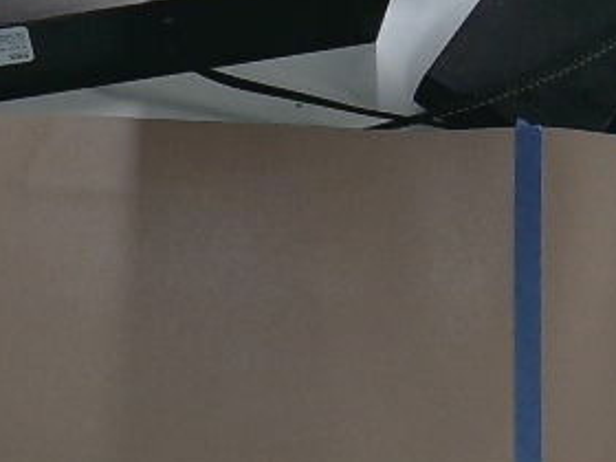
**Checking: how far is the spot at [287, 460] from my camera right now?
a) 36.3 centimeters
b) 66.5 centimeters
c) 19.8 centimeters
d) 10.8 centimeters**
a)

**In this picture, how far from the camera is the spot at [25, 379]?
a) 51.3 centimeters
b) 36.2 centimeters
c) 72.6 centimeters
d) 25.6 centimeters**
b)

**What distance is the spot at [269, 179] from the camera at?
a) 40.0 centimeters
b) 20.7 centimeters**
a)

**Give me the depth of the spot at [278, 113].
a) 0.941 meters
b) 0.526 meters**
b)

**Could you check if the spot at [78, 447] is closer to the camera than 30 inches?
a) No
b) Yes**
b)

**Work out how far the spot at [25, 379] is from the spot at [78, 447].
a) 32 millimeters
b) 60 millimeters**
a)

